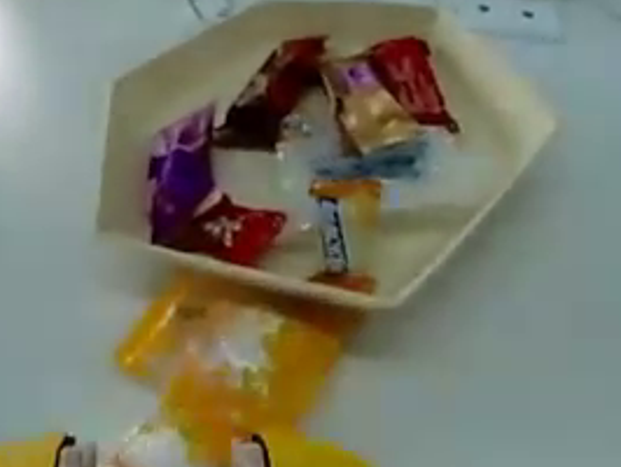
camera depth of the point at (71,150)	10.5 inches
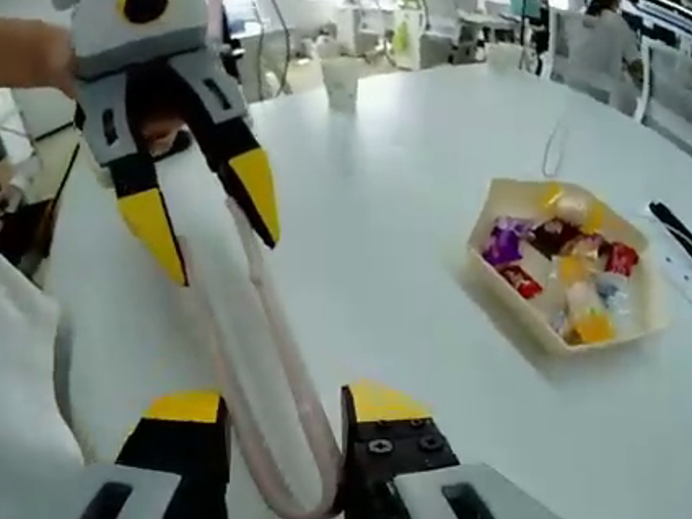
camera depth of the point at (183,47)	6.0 inches
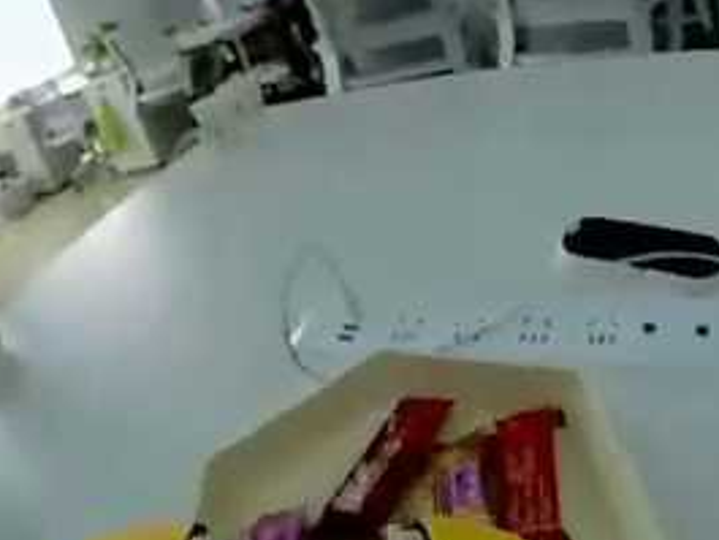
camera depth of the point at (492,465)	9.8 inches
